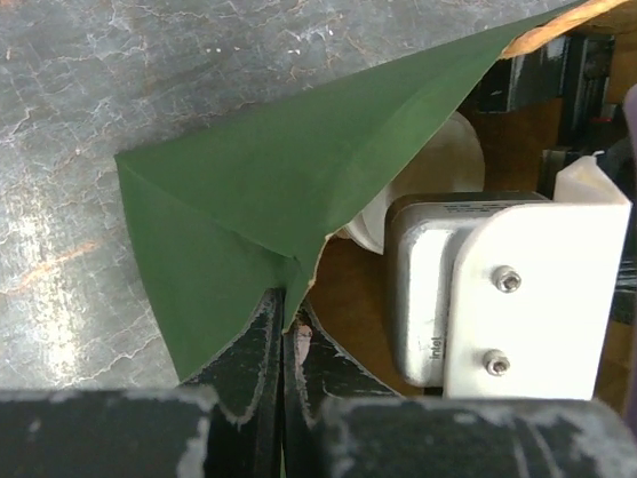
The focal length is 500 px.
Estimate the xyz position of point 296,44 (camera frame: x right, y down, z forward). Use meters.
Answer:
(-0.017, -0.148, 0.373)

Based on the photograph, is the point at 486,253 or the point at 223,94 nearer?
the point at 486,253

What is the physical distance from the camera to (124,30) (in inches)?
12.84

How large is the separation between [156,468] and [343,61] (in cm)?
39.2

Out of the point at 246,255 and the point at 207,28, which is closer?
the point at 246,255

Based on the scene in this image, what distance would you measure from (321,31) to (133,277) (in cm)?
23.4

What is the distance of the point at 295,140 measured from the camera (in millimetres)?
170

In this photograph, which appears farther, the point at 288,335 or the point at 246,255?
the point at 246,255

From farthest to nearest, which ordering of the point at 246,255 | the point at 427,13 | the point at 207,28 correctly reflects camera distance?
the point at 427,13
the point at 207,28
the point at 246,255

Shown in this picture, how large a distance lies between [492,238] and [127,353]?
1.043 ft

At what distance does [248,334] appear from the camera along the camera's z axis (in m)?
0.105

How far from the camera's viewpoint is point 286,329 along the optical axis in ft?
0.357

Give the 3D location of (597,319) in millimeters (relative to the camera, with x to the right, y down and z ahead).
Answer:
(59, 17, 108)

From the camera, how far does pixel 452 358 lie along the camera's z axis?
110 millimetres

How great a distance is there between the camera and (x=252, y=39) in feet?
1.182

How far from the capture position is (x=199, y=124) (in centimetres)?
35.4

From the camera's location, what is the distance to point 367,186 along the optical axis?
0.140 metres

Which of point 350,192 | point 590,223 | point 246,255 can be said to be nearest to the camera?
point 590,223

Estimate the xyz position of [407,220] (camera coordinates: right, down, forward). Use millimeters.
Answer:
(20, -4, 113)

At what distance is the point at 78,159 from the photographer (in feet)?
1.069

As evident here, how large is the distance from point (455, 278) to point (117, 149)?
293 mm

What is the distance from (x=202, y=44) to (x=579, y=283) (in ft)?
1.031

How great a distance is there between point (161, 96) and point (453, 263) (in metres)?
0.291
